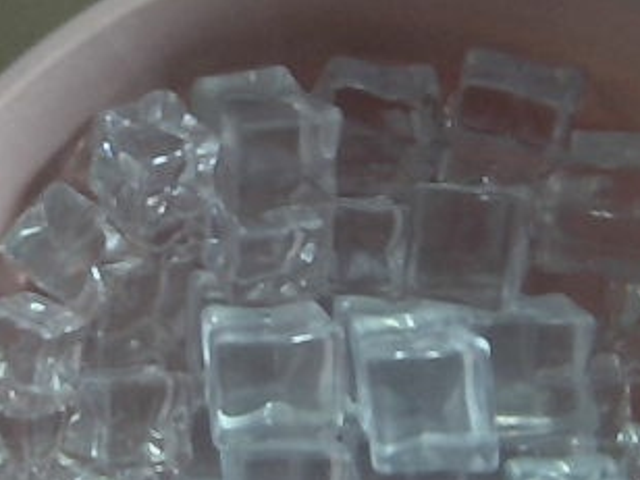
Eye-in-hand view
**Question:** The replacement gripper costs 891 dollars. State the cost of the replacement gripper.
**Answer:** 891 dollars

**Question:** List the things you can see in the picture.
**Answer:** There are many clear, ice-like cubes and a pale pinkish container with a rounded rim.

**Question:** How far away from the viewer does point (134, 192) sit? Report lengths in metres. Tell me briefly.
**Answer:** The camera is 0.181 m from point (134, 192).

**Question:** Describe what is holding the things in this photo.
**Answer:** They are piled in a pale pinkish container with a curved rim.

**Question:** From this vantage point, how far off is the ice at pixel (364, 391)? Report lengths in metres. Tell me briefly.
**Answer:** The depth is 0.180 m.

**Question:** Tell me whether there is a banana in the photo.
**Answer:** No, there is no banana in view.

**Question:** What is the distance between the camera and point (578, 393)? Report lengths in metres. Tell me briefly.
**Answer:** Estimated at 0.195 m.

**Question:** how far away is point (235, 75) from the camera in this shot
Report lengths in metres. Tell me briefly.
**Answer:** 0.186 m, roughly.

